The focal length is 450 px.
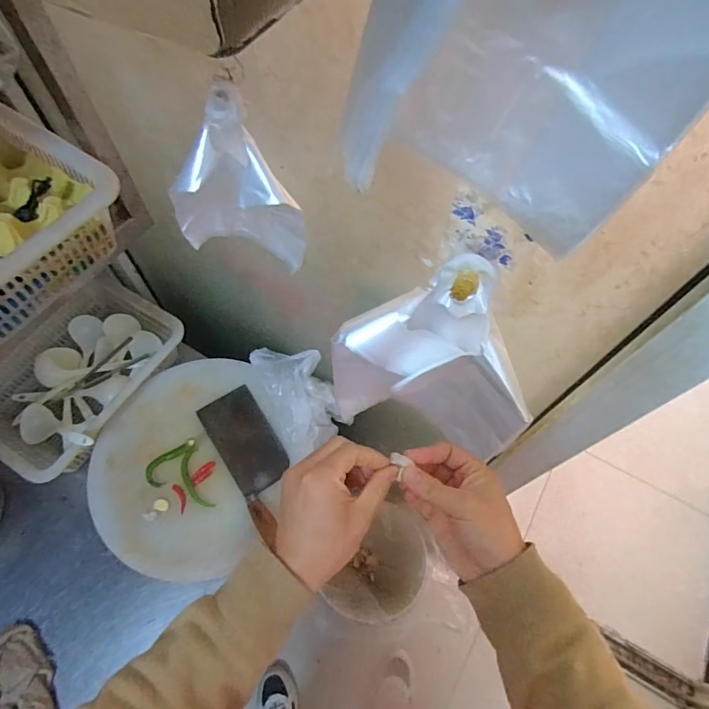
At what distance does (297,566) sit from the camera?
1.159ft

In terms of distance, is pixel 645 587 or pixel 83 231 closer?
pixel 83 231

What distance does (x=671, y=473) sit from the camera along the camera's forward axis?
1636 mm

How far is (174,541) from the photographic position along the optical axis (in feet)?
2.29

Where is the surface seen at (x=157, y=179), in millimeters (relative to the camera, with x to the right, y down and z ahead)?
(-263, -234, 594)

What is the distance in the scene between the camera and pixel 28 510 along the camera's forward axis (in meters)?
0.74

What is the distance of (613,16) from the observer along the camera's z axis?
0.22 m

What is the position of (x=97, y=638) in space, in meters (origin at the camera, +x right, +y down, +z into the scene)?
(-0.394, 0.435, 0.676)

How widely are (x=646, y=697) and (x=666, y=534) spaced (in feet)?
1.60

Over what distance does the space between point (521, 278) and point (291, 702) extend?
4.388 ft

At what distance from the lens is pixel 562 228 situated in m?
0.30

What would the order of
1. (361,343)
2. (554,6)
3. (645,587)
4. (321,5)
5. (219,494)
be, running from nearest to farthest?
1. (554,6)
2. (321,5)
3. (361,343)
4. (219,494)
5. (645,587)

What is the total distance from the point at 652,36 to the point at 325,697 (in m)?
1.57

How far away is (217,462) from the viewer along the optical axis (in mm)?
746

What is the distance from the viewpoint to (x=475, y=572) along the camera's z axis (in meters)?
0.38

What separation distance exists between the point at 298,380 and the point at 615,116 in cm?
57.9

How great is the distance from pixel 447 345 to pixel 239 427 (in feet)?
1.46

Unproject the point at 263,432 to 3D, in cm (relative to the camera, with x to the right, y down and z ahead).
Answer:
(-16.0, 13.6, 78.0)

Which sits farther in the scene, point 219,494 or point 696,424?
point 696,424

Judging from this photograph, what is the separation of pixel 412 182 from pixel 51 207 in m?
0.36

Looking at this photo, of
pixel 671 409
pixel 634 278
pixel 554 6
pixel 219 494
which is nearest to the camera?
pixel 554 6

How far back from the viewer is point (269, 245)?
0.56m

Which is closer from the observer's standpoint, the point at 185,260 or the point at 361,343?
the point at 361,343
